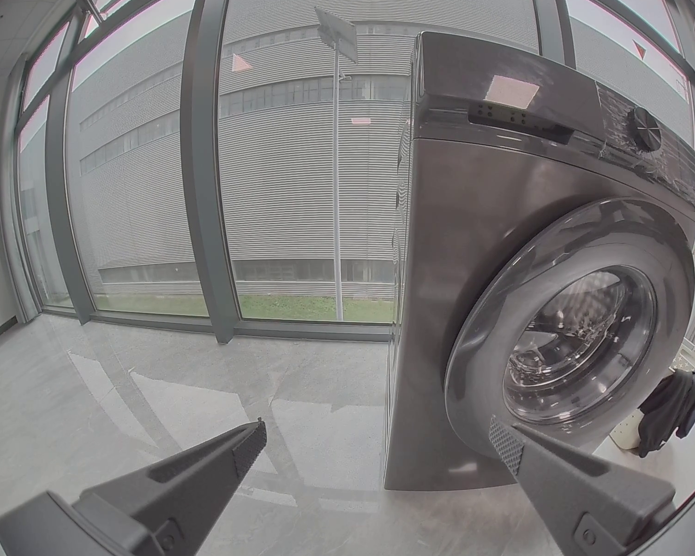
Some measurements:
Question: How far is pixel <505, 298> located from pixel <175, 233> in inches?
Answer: As the crow flies, pixel <505, 298> to pixel <175, 233> is 54.5 inches.

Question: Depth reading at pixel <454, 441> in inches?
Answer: The camera is separated from pixel <454, 441> by 13.7 inches.

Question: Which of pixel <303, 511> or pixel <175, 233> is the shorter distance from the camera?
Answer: Measured from the camera, the closer of pixel <303, 511> and pixel <175, 233> is pixel <303, 511>.

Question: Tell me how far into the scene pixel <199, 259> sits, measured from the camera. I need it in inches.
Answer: Looking through the camera, pixel <199, 259> is about 38.9 inches away.

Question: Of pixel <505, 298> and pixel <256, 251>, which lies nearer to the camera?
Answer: Between pixel <505, 298> and pixel <256, 251>, the one that comes first in depth is pixel <505, 298>.

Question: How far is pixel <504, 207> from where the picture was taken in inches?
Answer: The range from the camera to pixel <504, 207> is 8.5 inches.

